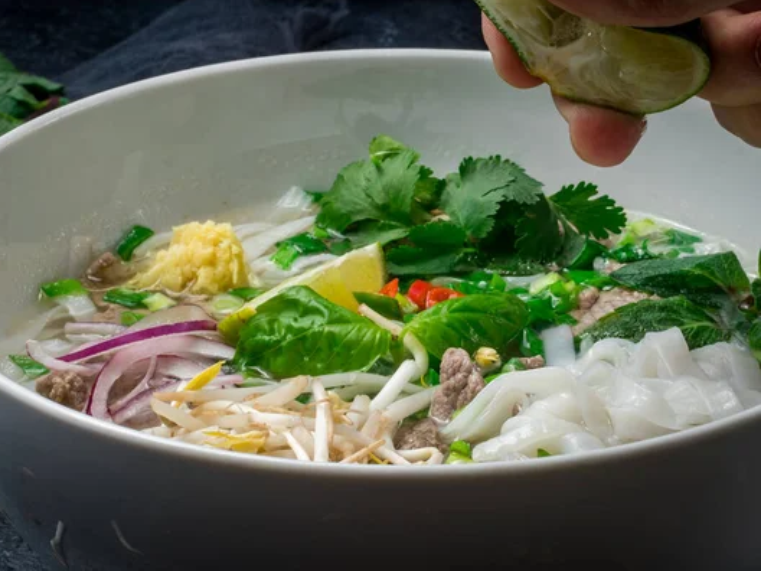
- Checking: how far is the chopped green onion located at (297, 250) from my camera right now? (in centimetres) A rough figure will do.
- About 50 cm.
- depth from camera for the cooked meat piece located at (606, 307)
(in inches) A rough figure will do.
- The camera is 18 in from the cooked meat piece located at (606, 307).
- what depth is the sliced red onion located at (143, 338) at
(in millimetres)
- Around 442 mm.
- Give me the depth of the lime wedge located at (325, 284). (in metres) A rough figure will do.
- I'd estimate 0.46 m.
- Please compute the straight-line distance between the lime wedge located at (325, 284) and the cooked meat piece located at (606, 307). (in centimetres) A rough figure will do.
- I get 7 cm.
